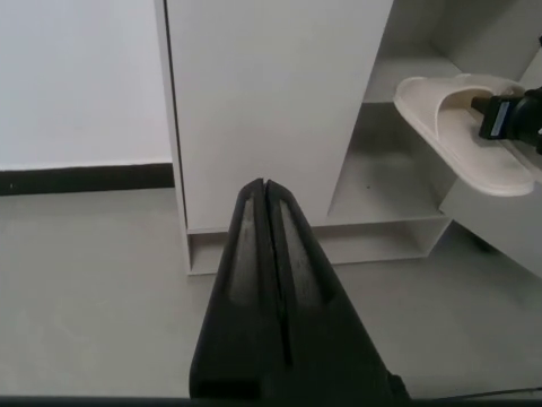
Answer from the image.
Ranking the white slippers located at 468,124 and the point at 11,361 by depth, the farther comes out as the point at 11,361.
